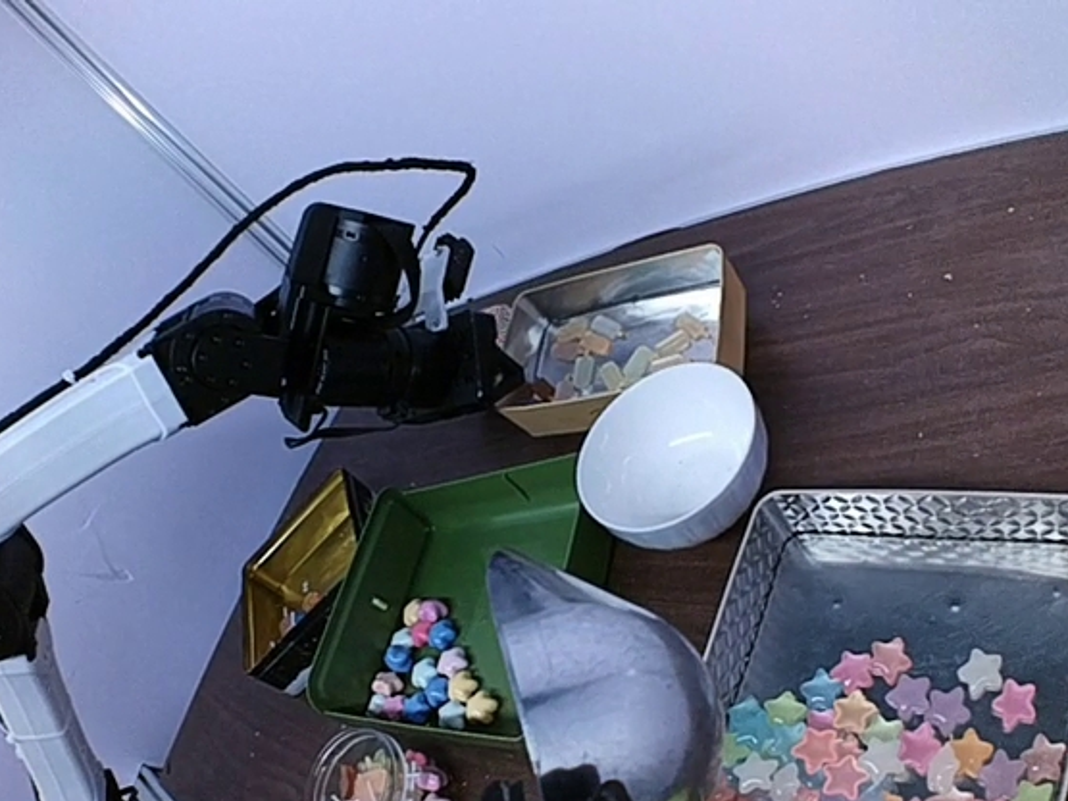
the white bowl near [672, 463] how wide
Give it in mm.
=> 112mm
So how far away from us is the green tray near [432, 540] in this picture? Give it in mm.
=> 555mm
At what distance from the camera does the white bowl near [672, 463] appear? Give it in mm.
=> 415mm
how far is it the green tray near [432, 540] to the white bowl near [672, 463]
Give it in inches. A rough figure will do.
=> 9in
